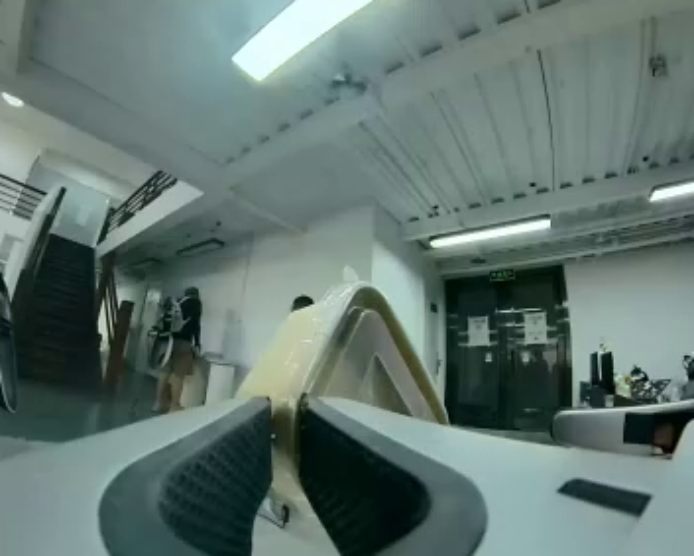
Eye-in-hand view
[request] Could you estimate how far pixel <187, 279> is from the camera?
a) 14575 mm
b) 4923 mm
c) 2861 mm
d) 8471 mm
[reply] b)
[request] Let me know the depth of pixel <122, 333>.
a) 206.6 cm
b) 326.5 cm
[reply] b)
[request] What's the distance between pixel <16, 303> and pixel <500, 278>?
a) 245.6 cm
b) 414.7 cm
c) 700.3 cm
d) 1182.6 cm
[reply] c)
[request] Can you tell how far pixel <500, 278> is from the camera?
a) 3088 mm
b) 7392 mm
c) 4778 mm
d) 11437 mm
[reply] c)
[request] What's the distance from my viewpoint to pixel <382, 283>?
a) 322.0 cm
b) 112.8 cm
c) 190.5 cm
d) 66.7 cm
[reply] a)
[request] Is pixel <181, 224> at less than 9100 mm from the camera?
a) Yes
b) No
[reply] a)
